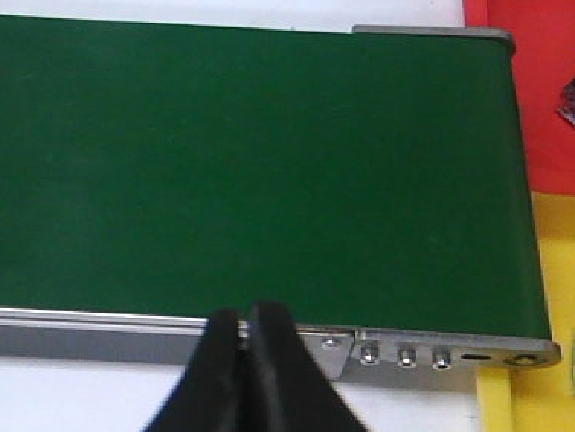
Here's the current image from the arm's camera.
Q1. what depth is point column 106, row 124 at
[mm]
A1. ~336 millimeters

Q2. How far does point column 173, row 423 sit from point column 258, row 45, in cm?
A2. ~29.6 centimeters

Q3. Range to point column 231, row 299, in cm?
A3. ~30.5 centimeters

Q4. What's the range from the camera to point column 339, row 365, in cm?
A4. ~33.5 centimeters

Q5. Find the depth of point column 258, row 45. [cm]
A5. ~35.9 centimeters

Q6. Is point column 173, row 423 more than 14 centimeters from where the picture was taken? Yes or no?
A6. No

